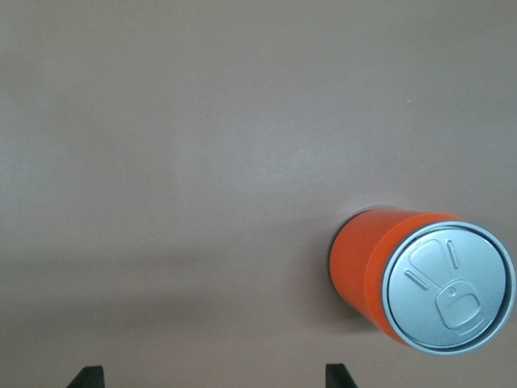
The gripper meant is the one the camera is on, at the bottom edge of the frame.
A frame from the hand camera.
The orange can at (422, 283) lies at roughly 45 centimeters from the camera.
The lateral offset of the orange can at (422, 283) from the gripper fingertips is 23 centimeters right.
